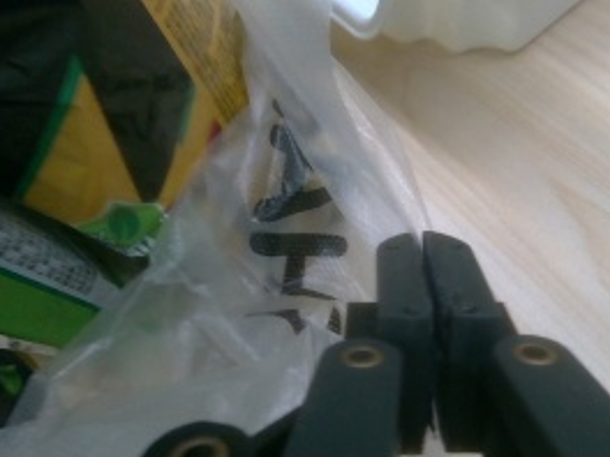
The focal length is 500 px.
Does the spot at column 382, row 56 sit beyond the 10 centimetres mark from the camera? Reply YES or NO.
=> YES
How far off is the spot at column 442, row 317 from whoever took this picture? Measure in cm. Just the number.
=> 7.7
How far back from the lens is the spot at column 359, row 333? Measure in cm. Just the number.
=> 8.1
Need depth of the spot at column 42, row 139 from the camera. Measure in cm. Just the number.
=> 10.5
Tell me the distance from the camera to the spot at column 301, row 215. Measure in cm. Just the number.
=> 13.2
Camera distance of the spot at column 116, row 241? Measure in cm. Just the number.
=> 13.5
